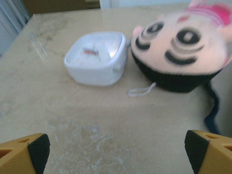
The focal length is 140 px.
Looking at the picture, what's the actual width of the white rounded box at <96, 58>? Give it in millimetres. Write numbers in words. ninety-two millimetres
